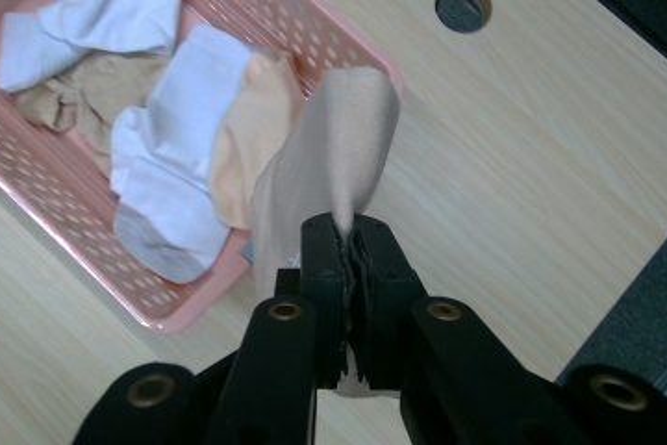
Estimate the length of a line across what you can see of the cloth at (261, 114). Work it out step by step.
Real size ≈ 13.0 cm
Opposite edges: (218, 216), (288, 54)
Apparent size = √((288 − 218)² + (216 − 54)²) = 176 px
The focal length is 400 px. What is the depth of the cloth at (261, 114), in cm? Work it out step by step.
Depth = focal length × real size ÷ apparent size = 400 × 13.0 ÷ 176 = 29.5 cm
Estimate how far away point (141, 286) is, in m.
0.25
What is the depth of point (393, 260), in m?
0.08
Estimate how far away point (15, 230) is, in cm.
30.7
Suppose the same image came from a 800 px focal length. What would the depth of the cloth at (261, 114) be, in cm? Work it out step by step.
Depth = focal length × real size ÷ apparent size = 800 × 13.0 ÷ 176 = 59.1 cm
